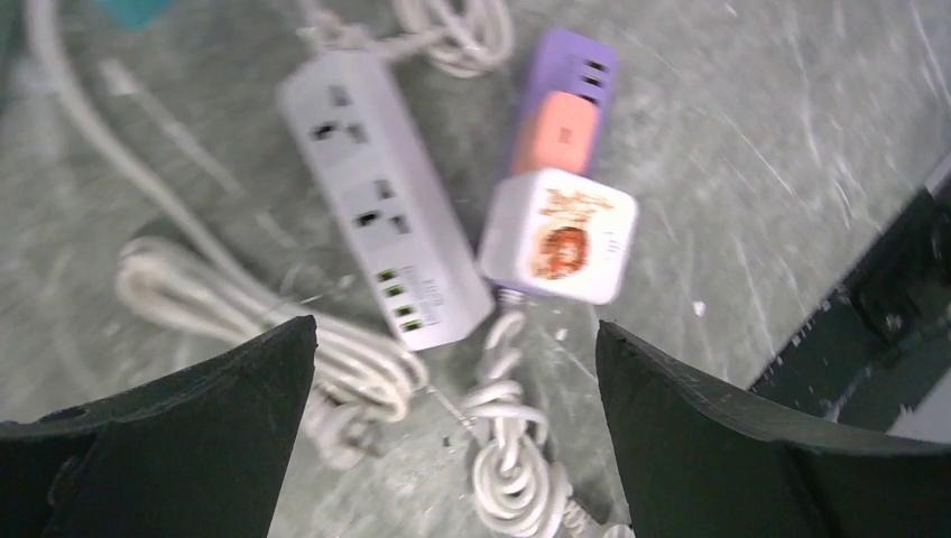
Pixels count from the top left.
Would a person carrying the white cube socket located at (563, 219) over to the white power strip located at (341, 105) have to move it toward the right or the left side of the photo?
left
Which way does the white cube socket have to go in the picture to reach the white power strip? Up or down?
up
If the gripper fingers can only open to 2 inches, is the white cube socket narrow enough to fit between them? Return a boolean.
false
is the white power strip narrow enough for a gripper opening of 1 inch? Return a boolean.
false
